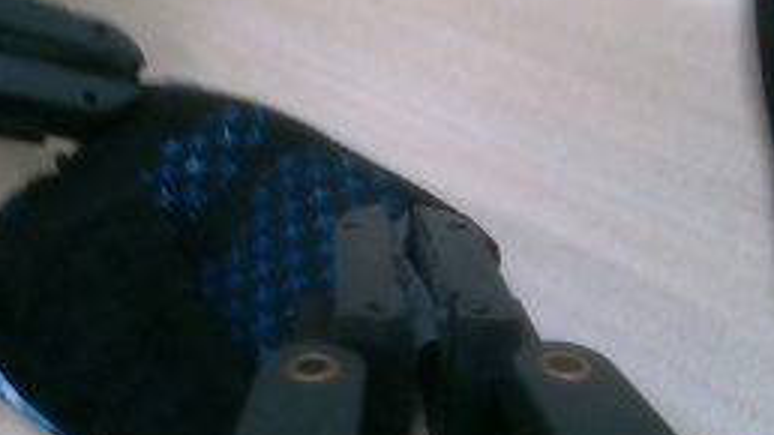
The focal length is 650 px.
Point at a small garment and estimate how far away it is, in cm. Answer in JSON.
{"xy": [115, 307], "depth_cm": 13.5}
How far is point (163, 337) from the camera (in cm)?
11.4
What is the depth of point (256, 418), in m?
0.061
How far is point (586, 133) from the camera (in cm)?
13.6
